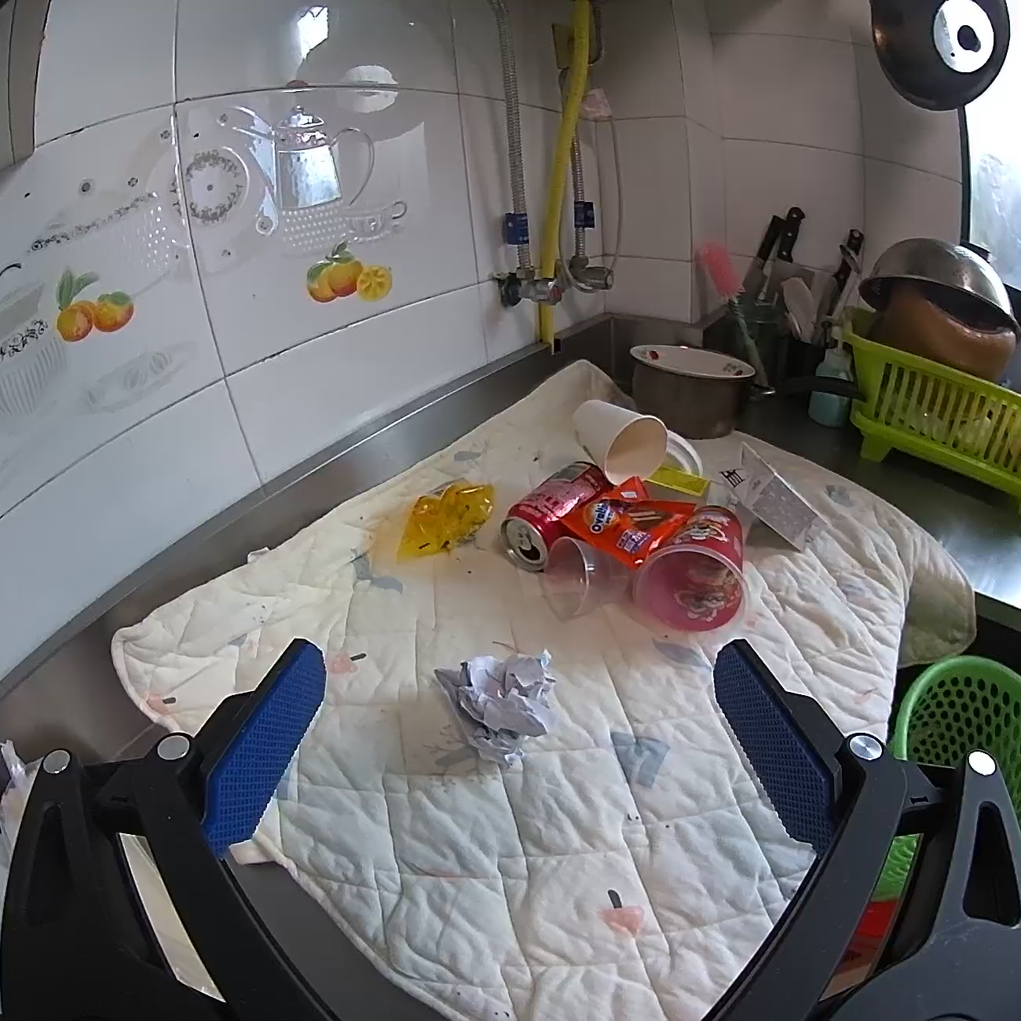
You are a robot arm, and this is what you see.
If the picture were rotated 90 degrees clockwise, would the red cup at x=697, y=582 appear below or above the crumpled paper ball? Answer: below
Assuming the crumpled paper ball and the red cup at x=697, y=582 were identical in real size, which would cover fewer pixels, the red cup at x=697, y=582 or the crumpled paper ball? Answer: the red cup
